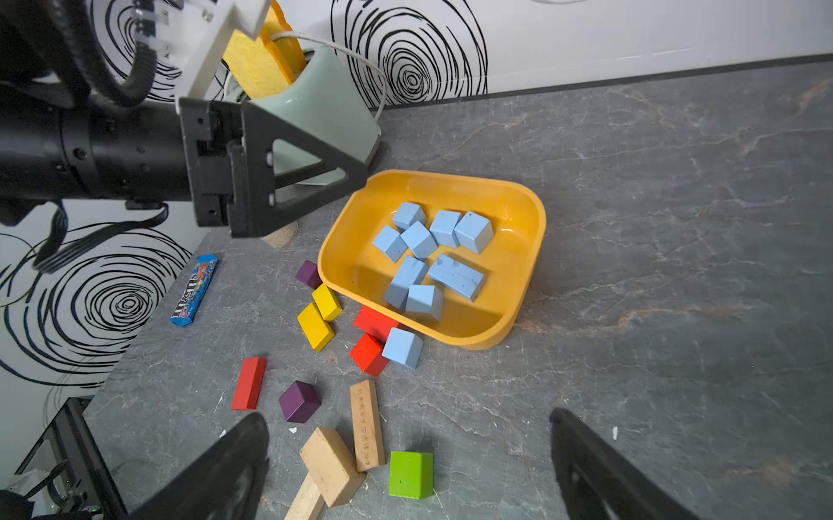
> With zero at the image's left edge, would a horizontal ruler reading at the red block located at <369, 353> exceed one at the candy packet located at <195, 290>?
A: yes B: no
A: yes
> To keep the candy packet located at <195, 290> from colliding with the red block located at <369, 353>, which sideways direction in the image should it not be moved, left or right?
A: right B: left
A: right
